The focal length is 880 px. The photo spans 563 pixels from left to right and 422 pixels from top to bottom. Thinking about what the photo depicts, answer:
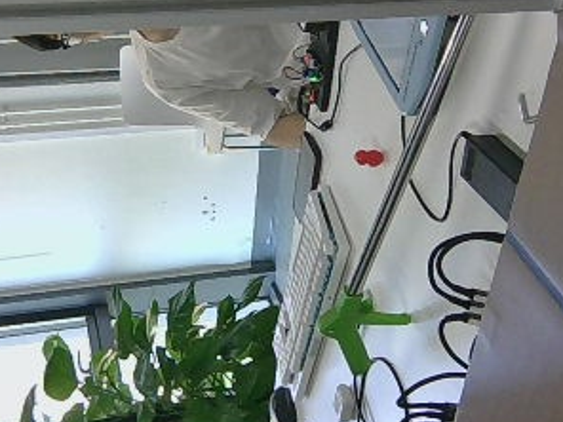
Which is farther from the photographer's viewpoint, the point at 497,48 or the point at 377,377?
the point at 377,377

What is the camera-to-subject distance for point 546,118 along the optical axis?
655 millimetres

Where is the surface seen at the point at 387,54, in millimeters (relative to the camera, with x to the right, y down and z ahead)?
(124, -184, 1037)

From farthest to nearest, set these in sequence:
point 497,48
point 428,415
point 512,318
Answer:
point 428,415 → point 497,48 → point 512,318

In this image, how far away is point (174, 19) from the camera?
0.506 m

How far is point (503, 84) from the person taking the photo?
0.846 m

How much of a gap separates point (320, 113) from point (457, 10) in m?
0.784

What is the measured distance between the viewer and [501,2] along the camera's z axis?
1.857 feet

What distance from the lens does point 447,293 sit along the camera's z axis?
93.6cm

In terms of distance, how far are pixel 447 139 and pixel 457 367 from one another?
257 mm

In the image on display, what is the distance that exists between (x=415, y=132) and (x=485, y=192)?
10.0 cm

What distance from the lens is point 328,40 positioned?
1.272 meters

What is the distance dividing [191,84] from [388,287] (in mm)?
721

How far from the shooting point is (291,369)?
5.032 feet

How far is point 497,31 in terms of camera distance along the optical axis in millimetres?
847

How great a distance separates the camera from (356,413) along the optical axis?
1.321 m

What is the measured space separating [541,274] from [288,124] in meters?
1.098

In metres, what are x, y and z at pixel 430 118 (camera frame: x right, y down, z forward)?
(0.148, -0.092, 0.882)

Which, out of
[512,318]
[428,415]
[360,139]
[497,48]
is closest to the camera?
[512,318]

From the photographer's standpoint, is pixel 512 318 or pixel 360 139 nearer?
pixel 512 318

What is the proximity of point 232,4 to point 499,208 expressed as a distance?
1.324 ft

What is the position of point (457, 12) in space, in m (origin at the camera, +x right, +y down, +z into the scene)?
(0.111, -0.126, 0.561)
